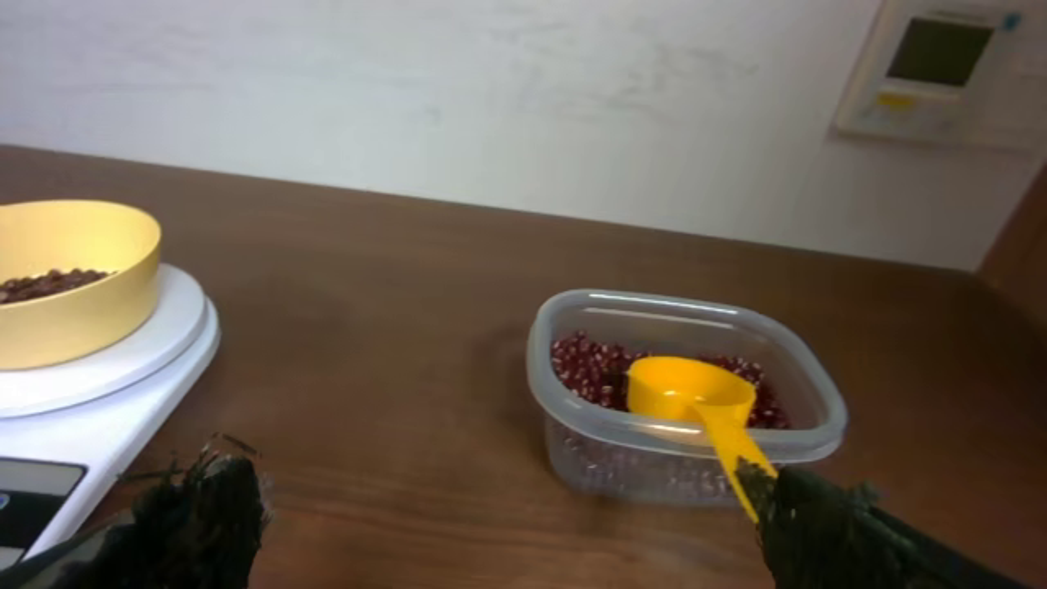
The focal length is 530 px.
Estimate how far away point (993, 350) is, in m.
0.481
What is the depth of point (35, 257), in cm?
31.9
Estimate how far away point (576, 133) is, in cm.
56.9
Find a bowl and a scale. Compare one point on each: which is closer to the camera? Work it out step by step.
Bowl: pixel (62, 236), depth ≈ 32.4 cm
Scale: pixel (85, 408), depth ≈ 26.9 cm
Compare the depths: 26.9 < 32.4
Answer: scale
